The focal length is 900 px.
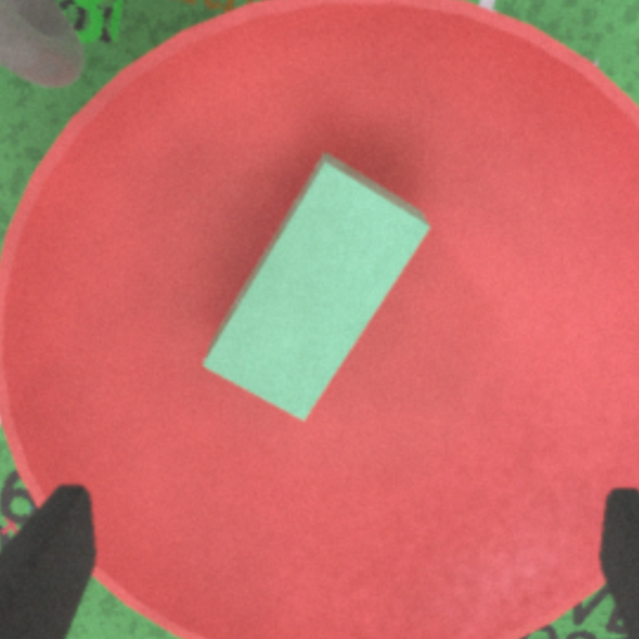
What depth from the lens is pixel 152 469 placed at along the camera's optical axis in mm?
257

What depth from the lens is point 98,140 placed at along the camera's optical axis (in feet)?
0.70

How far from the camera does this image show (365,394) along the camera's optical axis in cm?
26.1

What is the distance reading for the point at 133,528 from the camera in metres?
0.25

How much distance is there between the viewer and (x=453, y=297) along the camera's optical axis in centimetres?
25.2

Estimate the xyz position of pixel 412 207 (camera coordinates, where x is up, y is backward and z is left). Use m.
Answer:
(0.030, -0.240, -0.025)

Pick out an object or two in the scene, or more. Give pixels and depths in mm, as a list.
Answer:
- bowl (446, 389): 261 mm
- block (315, 287): 229 mm

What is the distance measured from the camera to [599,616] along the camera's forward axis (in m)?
0.29

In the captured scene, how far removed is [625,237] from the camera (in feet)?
0.75

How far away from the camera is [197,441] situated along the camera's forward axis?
0.860ft
